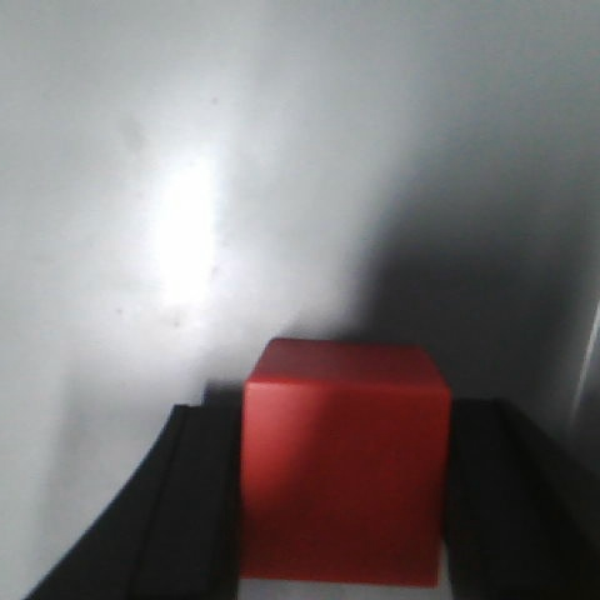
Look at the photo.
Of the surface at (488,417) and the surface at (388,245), the surface at (488,417) is higher.
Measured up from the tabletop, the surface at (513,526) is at fifty-three millimetres.
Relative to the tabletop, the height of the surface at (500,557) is fifty-nine millimetres.
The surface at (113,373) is zero millimetres above the tabletop.
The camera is one hundred forty-one millimetres above the tabletop.
